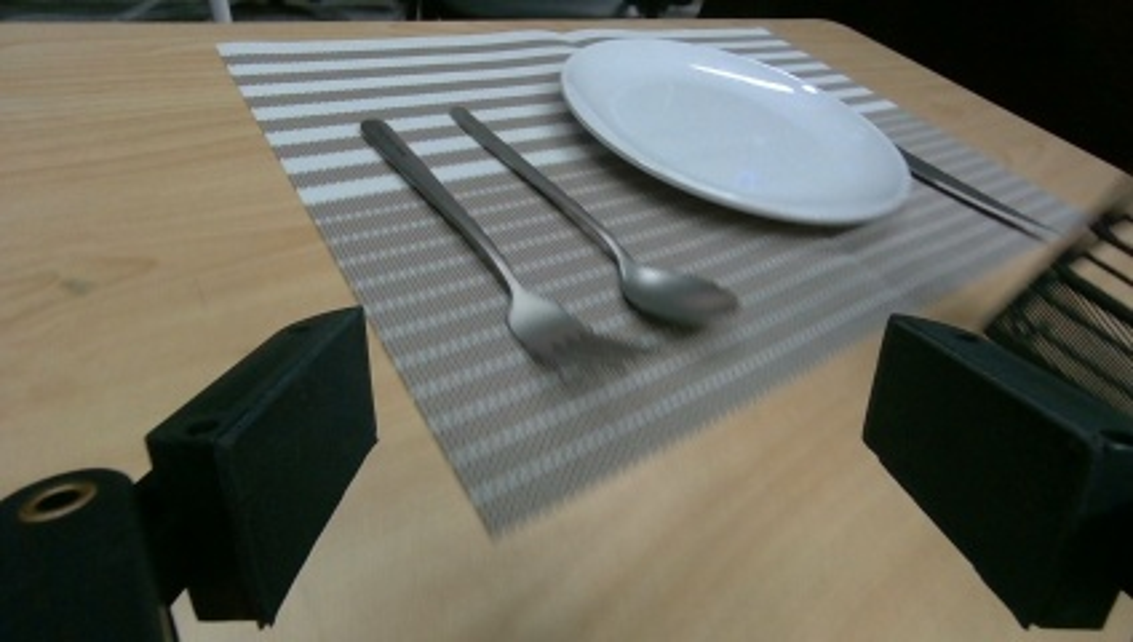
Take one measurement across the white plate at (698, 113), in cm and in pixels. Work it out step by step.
True size ~ 19.6 cm
Edge pixels: (564, 66), (904, 196)
Apparent size = sqrt((904 - 564)**2 + (196 - 66)**2) = 364 px
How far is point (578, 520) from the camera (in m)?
0.157
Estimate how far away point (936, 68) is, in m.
1.182
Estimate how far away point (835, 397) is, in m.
0.210
